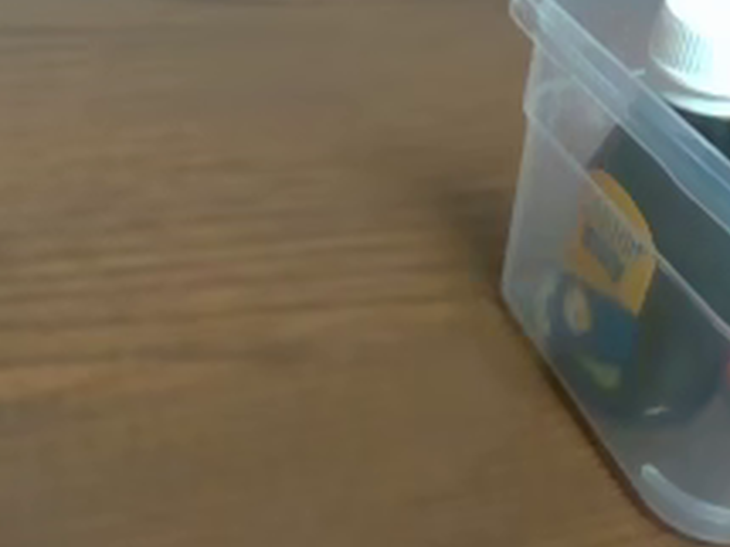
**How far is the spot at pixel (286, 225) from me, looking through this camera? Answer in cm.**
I'd estimate 36.7 cm.

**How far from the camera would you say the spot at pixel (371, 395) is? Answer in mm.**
It's about 309 mm away.

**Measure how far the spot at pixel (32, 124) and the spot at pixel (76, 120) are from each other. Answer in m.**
Looks like 0.017 m.

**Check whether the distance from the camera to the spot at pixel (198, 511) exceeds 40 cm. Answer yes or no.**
No

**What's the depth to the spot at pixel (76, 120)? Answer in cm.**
Roughly 40.4 cm from the viewpoint.

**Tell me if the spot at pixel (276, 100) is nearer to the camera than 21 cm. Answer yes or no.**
No

